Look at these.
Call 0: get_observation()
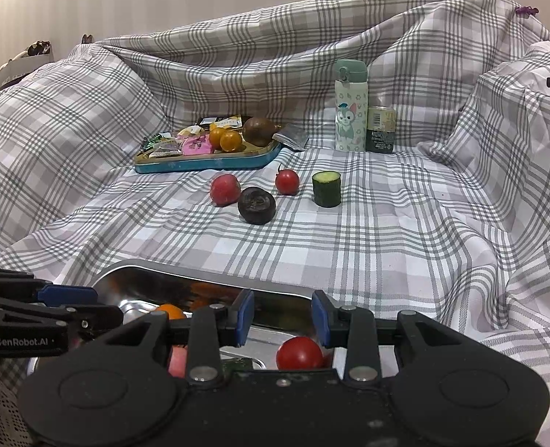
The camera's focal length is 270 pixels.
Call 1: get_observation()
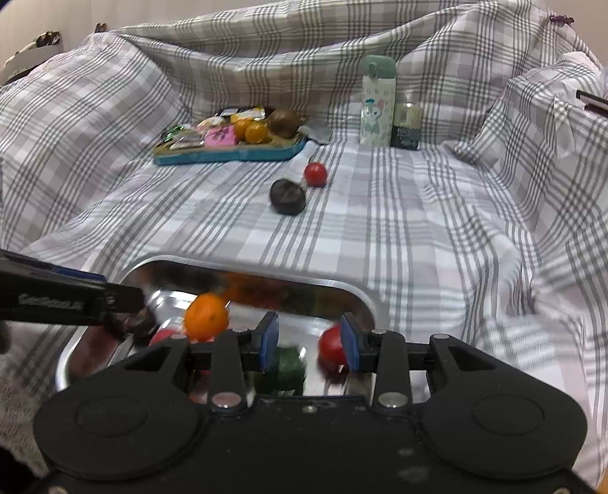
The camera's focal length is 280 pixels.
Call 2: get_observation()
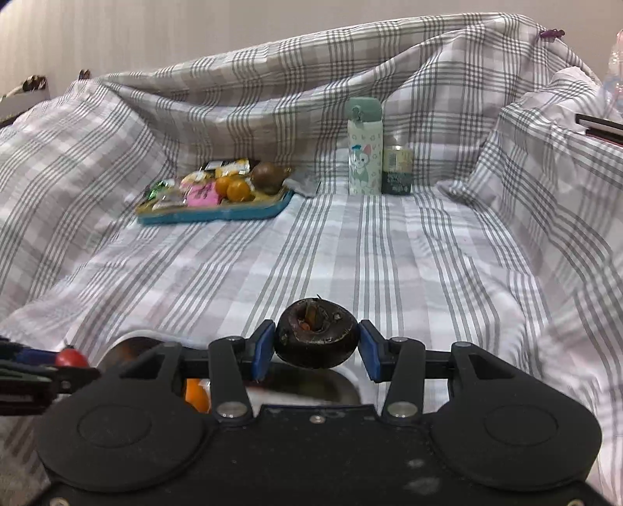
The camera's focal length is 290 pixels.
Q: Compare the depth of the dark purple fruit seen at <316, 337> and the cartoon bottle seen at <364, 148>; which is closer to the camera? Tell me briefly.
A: The dark purple fruit, it seems.
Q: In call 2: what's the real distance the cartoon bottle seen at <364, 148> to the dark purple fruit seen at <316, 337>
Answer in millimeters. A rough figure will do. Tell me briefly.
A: Looks like 435 millimetres.
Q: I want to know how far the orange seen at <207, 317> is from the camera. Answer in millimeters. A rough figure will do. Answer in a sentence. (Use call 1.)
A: The depth is 207 millimetres.
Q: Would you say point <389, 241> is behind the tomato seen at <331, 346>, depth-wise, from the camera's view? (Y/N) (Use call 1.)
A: Y
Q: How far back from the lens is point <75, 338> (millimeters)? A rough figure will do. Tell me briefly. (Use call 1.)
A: 175 millimetres from the camera.
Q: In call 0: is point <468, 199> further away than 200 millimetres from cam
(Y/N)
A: Y
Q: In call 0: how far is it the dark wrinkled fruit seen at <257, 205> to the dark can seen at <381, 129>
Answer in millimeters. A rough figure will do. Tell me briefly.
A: 321 millimetres or so.
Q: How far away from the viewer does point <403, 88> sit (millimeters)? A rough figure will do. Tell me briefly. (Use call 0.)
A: Depth: 458 millimetres.
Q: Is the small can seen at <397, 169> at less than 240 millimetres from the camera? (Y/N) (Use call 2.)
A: N
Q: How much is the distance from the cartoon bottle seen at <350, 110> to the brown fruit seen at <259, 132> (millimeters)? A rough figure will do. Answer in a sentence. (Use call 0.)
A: My estimate is 177 millimetres.
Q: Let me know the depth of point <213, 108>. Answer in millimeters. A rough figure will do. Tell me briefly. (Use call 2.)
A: 550 millimetres from the camera.
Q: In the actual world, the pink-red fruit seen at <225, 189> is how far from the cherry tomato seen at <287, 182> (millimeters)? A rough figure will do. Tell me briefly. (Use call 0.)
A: About 84 millimetres, straight-line.
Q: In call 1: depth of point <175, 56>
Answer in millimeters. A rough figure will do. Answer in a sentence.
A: Its depth is about 496 millimetres.
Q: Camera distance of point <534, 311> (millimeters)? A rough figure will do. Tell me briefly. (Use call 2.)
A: 246 millimetres from the camera.
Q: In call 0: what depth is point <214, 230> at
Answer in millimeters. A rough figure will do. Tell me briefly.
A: 316 millimetres or so.
